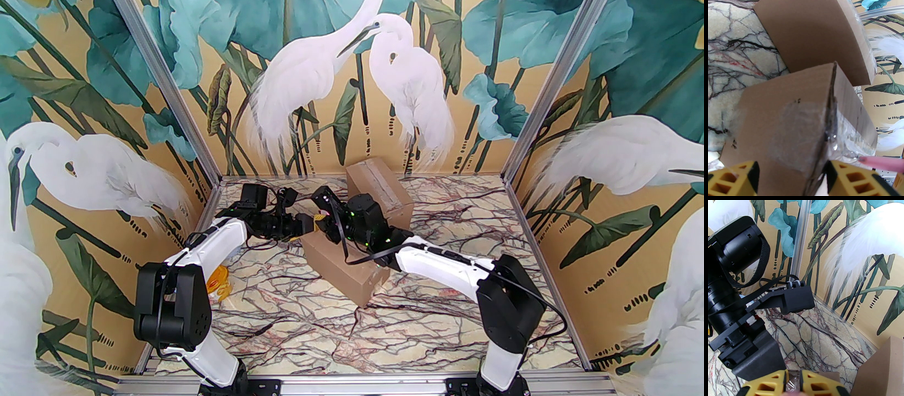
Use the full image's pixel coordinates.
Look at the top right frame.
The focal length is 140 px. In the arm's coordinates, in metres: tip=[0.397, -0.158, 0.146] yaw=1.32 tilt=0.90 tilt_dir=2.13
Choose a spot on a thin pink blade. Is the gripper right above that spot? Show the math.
Thin pink blade: at (879, 161)
Where the gripper would land: (785, 162)
Gap right in the image ≈ 0.042 m
Gap up in the image ≈ -0.004 m
Image right, in the arm's axes = (cos(yaw), sin(yaw)) = (cos(1.32), sin(1.32)) = (0.248, 0.969)
Image up, in the arm's axes = (-sin(yaw), cos(yaw)) = (-0.969, 0.248)
Move = gap right × image right + gap up × image up = 0.042 × (0.248, 0.969) + (-0.004) × (-0.969, 0.248) = (0.014, 0.040) m
Target = tip + move = (0.397, -0.158) + (0.014, 0.040) = (0.411, -0.118) m
Distance to move = √(0.014² + 0.040²) = 0.042 m
Lined up (within 0.02 m)? 0.042 ≥ 0.02, so no
